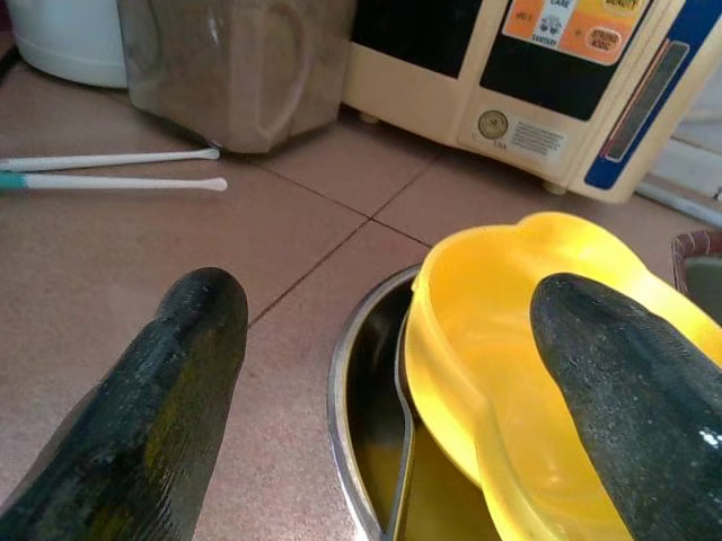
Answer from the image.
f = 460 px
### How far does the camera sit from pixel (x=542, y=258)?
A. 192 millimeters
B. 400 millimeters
A. 192 millimeters

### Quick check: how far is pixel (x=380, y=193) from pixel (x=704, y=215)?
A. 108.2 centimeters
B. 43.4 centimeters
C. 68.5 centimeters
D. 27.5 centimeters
D. 27.5 centimeters

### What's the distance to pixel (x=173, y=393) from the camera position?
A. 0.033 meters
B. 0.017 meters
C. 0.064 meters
C. 0.064 meters

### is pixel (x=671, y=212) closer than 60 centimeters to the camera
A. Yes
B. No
A. Yes

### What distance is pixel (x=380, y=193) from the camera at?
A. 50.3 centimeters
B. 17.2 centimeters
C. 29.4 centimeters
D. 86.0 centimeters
C. 29.4 centimeters

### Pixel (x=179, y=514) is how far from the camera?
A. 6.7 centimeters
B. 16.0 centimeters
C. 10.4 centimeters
A. 6.7 centimeters

